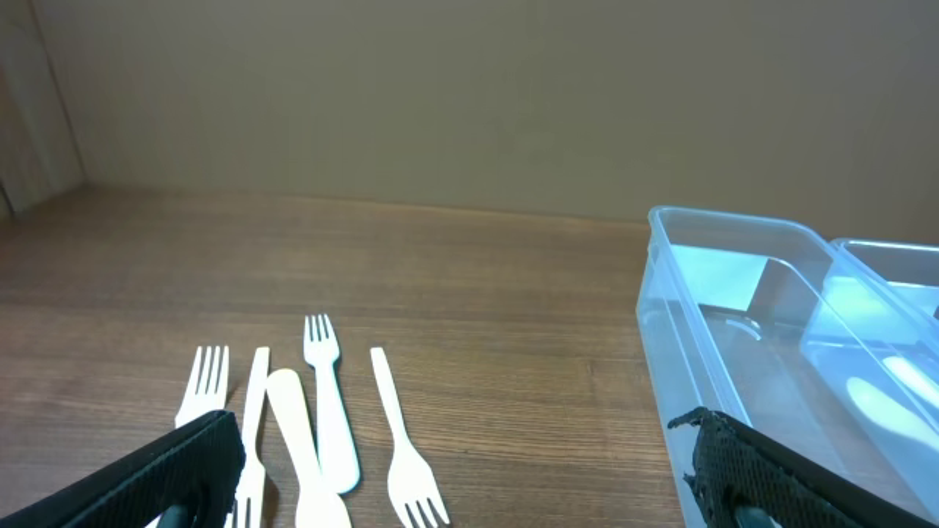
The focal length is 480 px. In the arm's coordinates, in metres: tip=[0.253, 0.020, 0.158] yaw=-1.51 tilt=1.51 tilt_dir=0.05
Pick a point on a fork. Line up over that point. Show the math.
Fork: pixel (413, 484)
Where the gripper would land: below the picture
Offset right in the picture ≈ -0.021 m
Offset up in the picture ≈ 0.106 m
Picture right, in the arm's axes = (cos(yaw), sin(yaw)) = (cos(-1.51), sin(-1.51)) = (0.061, -0.998)
Picture up, in the arm's axes = (-sin(yaw), cos(yaw)) = (0.998, 0.061)
Move = offset right × picture right + offset up × picture up = -0.021 × (0.061, -0.998) + 0.106 × (0.998, 0.061) = (0.105, 0.027) m
Goal = tip + move = (0.253, 0.020) + (0.105, 0.027) = (0.358, 0.047) m
Length of the move = √(0.105² + 0.027²) = 0.108 m
Already lined up (within 0.02 m)? 0.108 ≥ 0.02, so no
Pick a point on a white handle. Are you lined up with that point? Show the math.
White handle: pixel (333, 434)
Where the gripper would land: below the picture
Offset right in the picture ≈ -0.072 m
Offset up in the picture ≈ 0.137 m
Picture right, in the arm's axes = (cos(yaw), sin(yaw)) = (cos(-1.51), sin(-1.51)) = (0.061, -0.998)
Picture up, in the arm's axes = (-sin(yaw), cos(yaw)) = (0.998, 0.061)
Move = offset right × picture right + offset up × picture up = -0.072 × (0.061, -0.998) + 0.137 × (0.998, 0.061) = (0.132, 0.080) m
Goal = tip + move = (0.253, 0.020) + (0.132, 0.080) = (0.385, 0.100) m
Length of the move = √(0.132² + 0.080²) = 0.154 m
Lined up (within 0.02 m)? 0.154 ≥ 0.02, so no
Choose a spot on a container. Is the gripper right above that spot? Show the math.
Container: pixel (784, 345)
Where the gripper would land: below the picture
Offset right in the picture ≈ 0.284 m
Offset up in the picture ≈ 0.254 m
Picture right, in the arm's axes = (cos(yaw), sin(yaw)) = (cos(-1.51), sin(-1.51)) = (0.061, -0.998)
Picture up, in the arm's axes = (-sin(yaw), cos(yaw)) = (0.998, 0.061)
Move = offset right × picture right + offset up × picture up = 0.284 × (0.061, -0.998) + 0.254 × (0.998, 0.061) = (0.271, -0.268) m
Goal = tip + move = (0.253, 0.020) + (0.271, -0.268) = (0.524, -0.248) m
Length of the move = √(0.271² + (-0.268)²) = 0.381 m
Lined up (within 0.02 m)? 0.381 ≥ 0.02, so no
